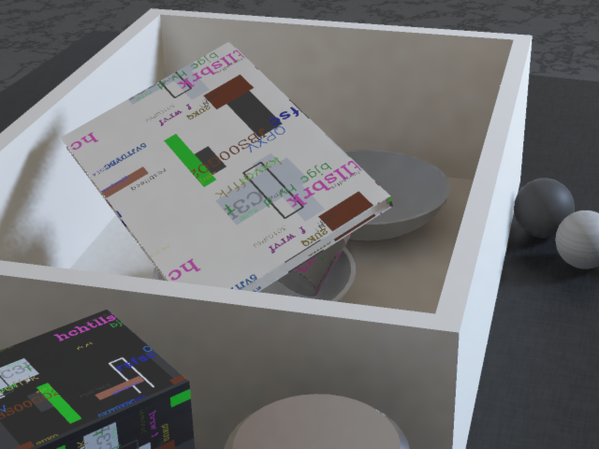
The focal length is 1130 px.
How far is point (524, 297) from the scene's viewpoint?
737 millimetres

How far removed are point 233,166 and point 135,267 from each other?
0.521ft

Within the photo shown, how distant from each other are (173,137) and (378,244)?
0.622ft

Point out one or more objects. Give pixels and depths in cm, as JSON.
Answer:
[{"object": "book", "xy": [224, 176], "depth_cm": 64.7}, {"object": "ball", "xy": [585, 239], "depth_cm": 74.4}]

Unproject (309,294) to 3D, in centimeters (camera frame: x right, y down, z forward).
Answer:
(0.6, 4.4, 71.5)

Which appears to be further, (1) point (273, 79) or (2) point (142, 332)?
(1) point (273, 79)

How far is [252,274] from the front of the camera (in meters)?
0.594

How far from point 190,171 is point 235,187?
0.108 ft

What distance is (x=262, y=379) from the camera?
1.747 ft

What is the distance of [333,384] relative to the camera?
0.523m

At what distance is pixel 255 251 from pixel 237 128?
9.8cm

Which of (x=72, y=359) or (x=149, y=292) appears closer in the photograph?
(x=72, y=359)

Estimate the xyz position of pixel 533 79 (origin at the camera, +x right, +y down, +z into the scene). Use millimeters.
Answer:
(224, -140, 1078)

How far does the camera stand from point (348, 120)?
2.913 ft

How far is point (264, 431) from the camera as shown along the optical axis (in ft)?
1.480

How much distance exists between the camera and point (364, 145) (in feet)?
2.935

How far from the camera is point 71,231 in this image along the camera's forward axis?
77.3cm
